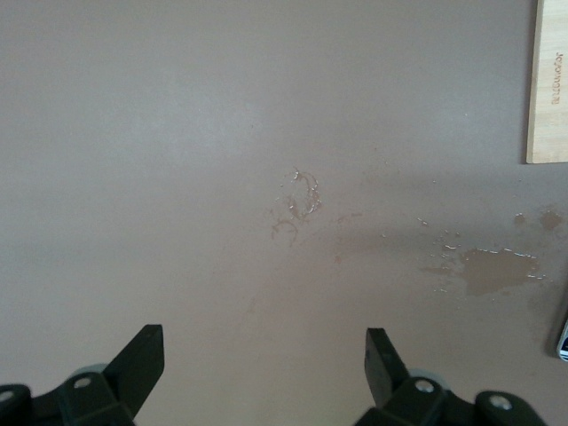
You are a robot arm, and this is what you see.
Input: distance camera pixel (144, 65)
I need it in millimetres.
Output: Roughly 535 mm from the viewpoint.
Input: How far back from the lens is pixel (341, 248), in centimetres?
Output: It's roughly 57.2 cm from the lens.
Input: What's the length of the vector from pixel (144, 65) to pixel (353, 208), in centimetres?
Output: Roughly 40.1 cm in a straight line.
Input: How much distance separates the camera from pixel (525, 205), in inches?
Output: Looks like 21.2 in.
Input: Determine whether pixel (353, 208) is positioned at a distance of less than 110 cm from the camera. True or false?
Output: true
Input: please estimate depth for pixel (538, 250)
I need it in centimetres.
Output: I'd say 55.1 cm.
